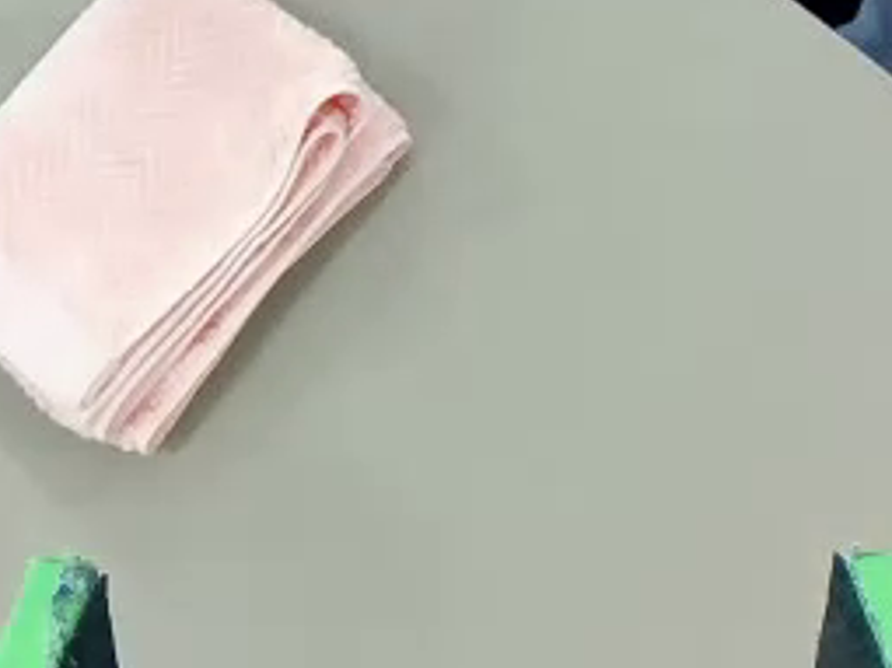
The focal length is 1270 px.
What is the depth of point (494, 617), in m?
0.664
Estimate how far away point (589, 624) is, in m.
0.656
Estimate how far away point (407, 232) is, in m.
0.725
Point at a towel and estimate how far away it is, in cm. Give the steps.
Position in the image: (159, 183)
Opposite edges: (1, 365), (296, 19)
Size in pixels = sqrt((296 - 1)^2 + (365 - 19)^2) = 455 px
Real size ≈ 25.2 cm
Distance = focal length * real size / size in pixels = 1270 * 25.2 / 455 = 70.3 cm
